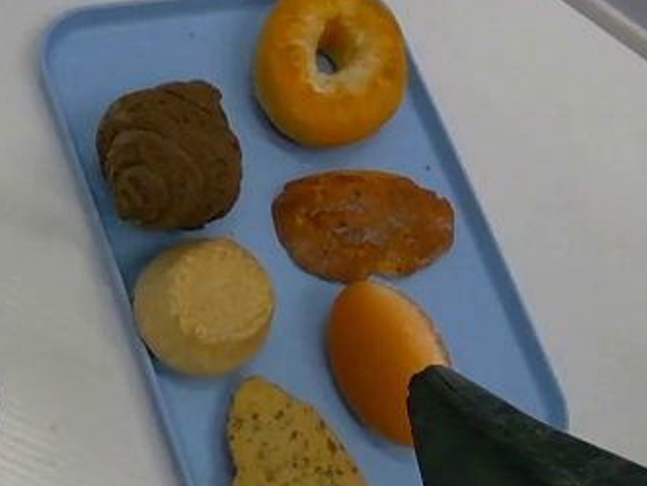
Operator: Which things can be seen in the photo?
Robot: Assorted breads and pastries, a blue tray, a white surface, a dark gripper finger
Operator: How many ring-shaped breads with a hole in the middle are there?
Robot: There is one ring-shaped bread.
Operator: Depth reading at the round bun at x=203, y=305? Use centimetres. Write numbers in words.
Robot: thirty-three centimetres
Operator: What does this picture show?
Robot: Several different breads and pastries are laid out on a blue tray on a white surface, with a dark gripper finger reaching in from the lower right.
